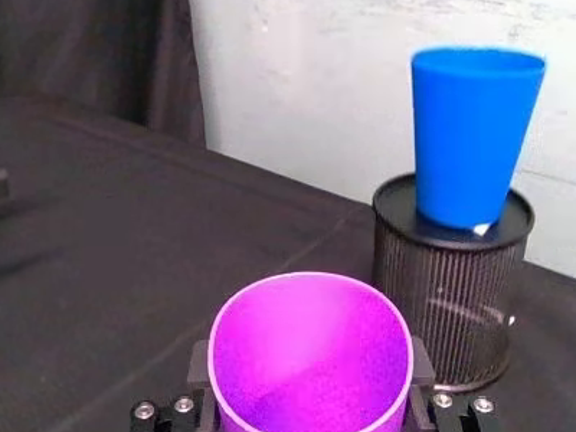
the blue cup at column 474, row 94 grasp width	5 centimetres.
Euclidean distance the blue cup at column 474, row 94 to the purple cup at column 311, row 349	14 centimetres.
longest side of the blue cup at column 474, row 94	9 centimetres.
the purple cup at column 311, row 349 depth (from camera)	17 centimetres.
